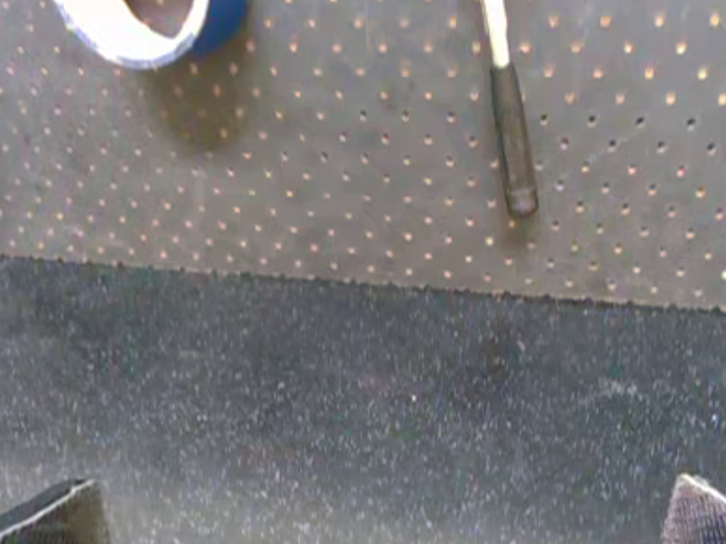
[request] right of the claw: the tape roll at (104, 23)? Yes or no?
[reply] No
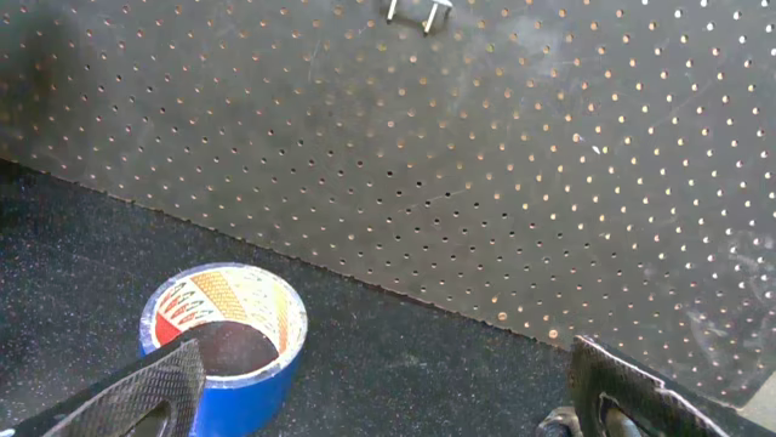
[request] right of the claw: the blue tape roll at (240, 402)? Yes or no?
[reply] No
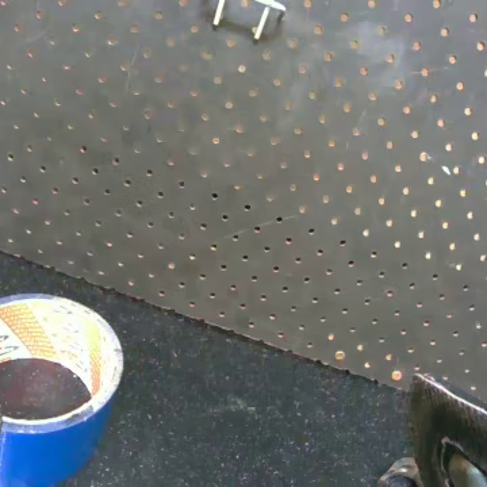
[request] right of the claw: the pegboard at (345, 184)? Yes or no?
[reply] Yes
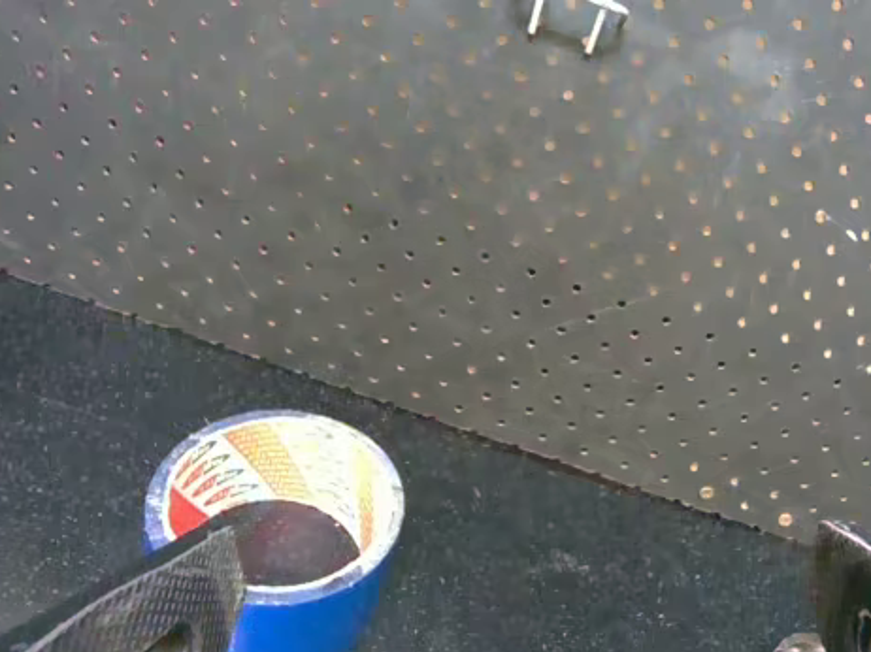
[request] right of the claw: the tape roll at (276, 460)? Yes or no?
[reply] No
